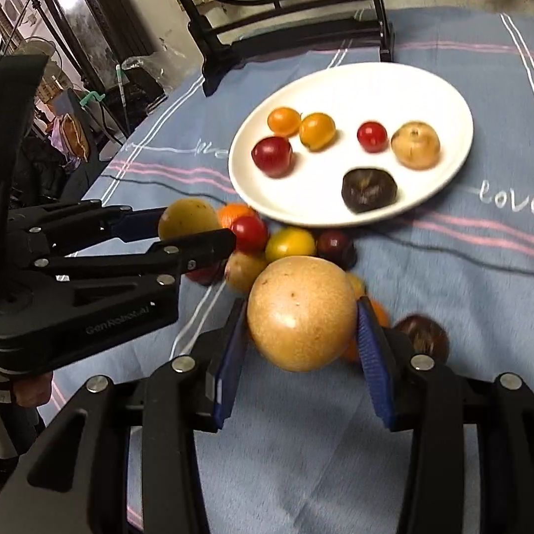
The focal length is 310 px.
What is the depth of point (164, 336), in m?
0.252
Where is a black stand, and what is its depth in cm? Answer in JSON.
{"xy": [221, 57], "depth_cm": 53.2}
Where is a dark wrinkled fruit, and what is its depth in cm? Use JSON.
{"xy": [367, 189], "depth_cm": 23.7}
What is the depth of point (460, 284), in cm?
19.7
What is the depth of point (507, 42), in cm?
32.7
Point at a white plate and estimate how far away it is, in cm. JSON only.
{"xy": [392, 95], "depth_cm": 32.8}
